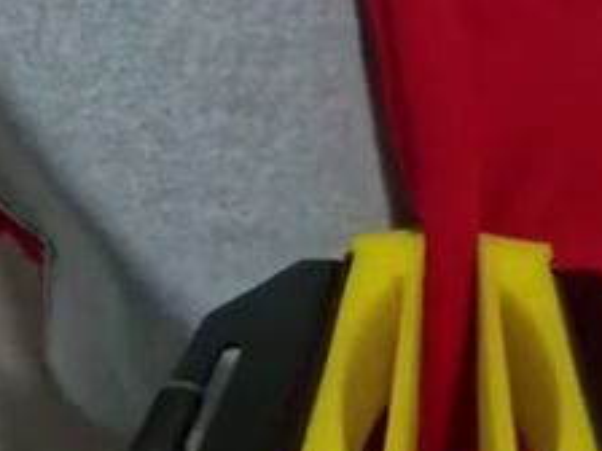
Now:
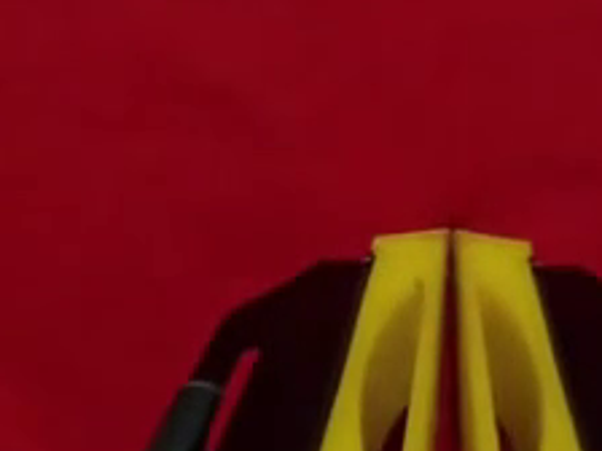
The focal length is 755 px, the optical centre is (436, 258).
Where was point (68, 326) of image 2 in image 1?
out of view
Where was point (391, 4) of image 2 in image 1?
out of view
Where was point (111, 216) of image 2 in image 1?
out of view
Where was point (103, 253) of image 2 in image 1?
out of view
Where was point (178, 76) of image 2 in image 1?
out of view
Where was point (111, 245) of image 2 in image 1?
out of view
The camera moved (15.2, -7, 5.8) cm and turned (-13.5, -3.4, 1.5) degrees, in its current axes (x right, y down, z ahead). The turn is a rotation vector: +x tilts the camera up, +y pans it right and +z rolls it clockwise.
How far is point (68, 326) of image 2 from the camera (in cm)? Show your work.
Same point in image 1: out of view, so can't triangulate
Estimated depth ≈ 13.5 cm
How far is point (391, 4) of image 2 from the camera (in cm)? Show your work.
Same point in image 1: out of view, so can't triangulate
Estimated depth ≈ 15.7 cm
